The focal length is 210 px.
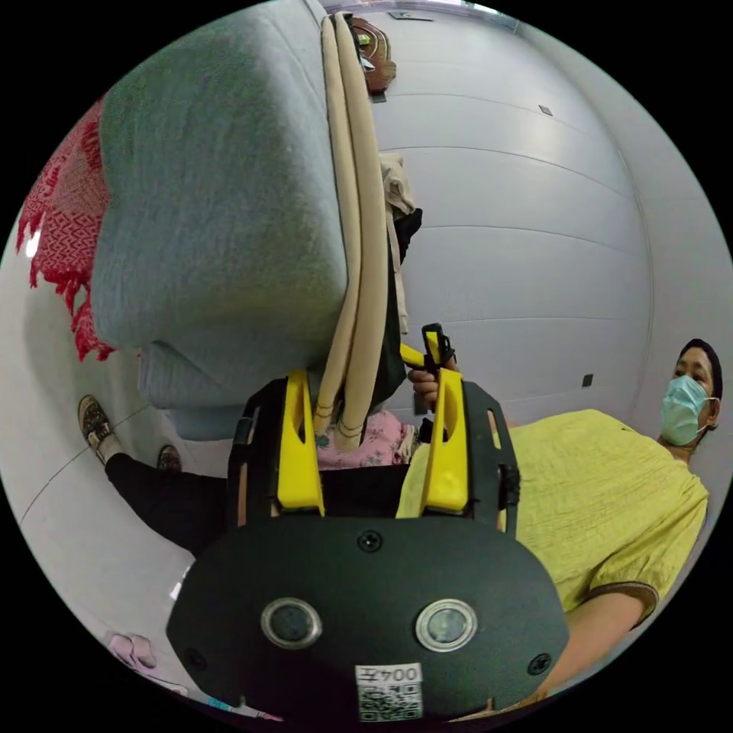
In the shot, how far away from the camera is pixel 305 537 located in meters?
0.045

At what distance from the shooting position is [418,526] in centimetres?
4.8

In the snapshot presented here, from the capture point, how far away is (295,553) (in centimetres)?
4.2

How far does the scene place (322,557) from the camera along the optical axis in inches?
1.64

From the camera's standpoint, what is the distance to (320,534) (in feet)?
0.152

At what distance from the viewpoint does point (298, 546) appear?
0.043m

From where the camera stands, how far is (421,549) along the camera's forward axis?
4.3 centimetres

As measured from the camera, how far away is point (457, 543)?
44mm

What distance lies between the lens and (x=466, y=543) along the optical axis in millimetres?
44
